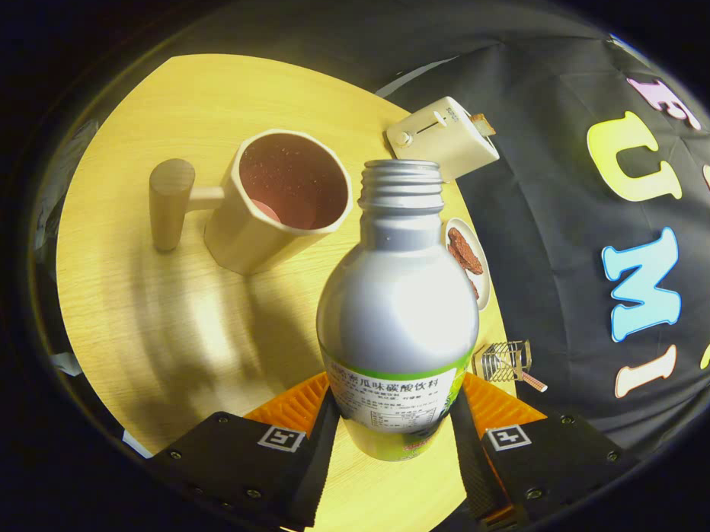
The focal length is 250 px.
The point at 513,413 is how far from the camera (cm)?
7.3cm.
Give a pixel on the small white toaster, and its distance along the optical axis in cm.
444,136, 36.3cm
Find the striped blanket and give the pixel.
Not in view.
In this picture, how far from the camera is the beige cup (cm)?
23.9cm.
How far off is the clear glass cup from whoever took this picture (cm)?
Clear glass cup not found.
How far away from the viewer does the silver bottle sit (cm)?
7.3cm.
